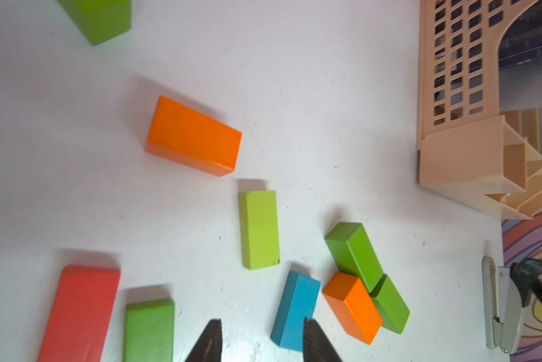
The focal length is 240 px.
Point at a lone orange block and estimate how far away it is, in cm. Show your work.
Pixel: (192, 135)
Edges: (151, 123), (238, 152)
Size in the image = sqrt((238 - 151)**2 + (152 - 123)**2) = 92 px
Real size ~ 5.9 cm
Distance = focal length * real size / size in the image = 240 * 5.9 / 92 = 15.4 cm
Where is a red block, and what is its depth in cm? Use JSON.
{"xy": [77, 326], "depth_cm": 13.6}
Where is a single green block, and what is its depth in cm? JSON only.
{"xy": [148, 354], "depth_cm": 15.5}
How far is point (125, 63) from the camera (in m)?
0.168
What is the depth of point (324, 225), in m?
0.254
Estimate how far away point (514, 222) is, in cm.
53.7
